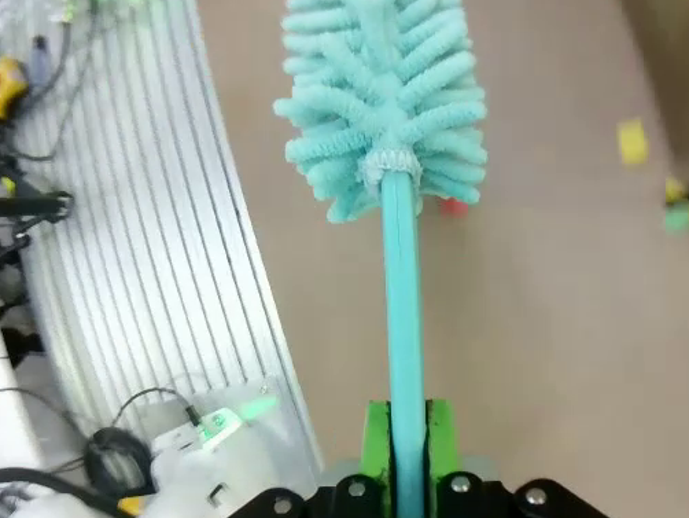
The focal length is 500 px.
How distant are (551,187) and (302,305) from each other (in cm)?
26.7

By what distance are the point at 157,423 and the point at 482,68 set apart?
27.08 inches

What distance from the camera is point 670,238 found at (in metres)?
0.39

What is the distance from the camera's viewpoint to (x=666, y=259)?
388 mm

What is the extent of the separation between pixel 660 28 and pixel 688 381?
335 mm

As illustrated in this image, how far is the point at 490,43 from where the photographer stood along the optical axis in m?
0.42

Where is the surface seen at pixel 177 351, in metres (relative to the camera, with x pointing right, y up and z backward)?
(-0.250, -0.135, -0.713)

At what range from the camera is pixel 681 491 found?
39.3cm

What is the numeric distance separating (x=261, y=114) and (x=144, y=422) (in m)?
0.54

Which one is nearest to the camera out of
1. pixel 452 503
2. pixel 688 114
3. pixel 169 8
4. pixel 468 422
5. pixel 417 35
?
pixel 452 503

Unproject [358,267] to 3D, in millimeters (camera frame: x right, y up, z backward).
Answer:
(14, -8, -484)

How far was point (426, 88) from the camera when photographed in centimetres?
14.0

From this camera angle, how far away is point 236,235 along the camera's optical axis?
665 millimetres

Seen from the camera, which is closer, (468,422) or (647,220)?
(647,220)

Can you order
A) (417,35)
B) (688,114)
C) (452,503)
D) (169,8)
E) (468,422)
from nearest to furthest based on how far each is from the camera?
1. (452,503)
2. (417,35)
3. (688,114)
4. (468,422)
5. (169,8)

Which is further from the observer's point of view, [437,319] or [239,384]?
[239,384]

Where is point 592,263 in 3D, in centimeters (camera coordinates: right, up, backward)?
(22.2, -0.2, -41.2)

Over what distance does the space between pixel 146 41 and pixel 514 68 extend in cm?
54.3

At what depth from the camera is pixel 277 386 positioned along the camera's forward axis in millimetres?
663

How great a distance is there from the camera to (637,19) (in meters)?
0.37

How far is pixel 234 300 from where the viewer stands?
67.4cm

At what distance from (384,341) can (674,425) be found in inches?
12.03
